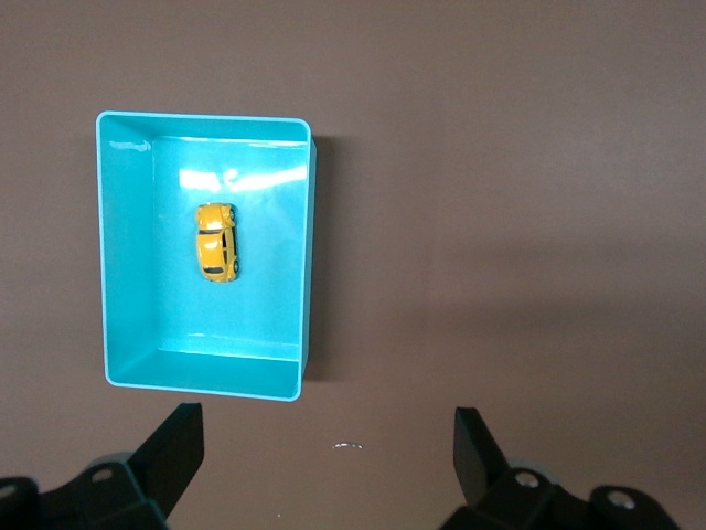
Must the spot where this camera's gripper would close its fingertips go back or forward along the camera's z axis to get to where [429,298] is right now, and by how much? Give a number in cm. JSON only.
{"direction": "forward", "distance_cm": 41.3}

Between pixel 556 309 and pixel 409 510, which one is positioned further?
pixel 409 510

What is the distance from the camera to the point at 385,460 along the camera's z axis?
61.6 cm

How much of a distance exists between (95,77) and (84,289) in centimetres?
28.9

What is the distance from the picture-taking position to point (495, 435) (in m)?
0.600

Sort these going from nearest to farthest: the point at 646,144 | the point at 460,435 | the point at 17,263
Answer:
the point at 460,435
the point at 646,144
the point at 17,263

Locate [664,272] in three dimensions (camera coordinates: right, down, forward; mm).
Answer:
(402, 3, 552)

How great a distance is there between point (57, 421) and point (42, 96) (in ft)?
1.531

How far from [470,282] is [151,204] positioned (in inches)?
17.46

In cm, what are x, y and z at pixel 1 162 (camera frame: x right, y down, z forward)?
(-48.9, -14.7, 58.4)

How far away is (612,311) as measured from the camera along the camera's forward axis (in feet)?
1.851

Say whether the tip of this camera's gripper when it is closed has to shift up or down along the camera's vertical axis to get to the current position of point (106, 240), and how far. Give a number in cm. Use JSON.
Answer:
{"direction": "up", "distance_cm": 9.7}

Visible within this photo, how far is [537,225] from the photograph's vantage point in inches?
21.80

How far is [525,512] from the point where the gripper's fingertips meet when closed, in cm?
8.6

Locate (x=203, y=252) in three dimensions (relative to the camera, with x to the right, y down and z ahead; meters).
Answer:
(-0.196, -0.022, 0.548)

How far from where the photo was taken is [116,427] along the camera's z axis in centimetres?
63.5

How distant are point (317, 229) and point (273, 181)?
86 millimetres

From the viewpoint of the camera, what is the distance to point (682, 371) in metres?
0.570

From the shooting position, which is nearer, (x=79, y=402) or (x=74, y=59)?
(x=74, y=59)

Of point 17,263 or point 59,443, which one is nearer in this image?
point 17,263

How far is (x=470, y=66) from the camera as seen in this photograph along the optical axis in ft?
1.739

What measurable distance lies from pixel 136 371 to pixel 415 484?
1.371 ft

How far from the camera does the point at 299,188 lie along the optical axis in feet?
1.858

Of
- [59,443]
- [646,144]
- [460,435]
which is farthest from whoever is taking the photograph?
[59,443]

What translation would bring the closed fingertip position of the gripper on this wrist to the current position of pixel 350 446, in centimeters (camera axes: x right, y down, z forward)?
(0.1, 19.3, 45.2)

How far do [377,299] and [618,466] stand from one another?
414 mm

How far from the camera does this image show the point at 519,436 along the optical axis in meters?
0.598
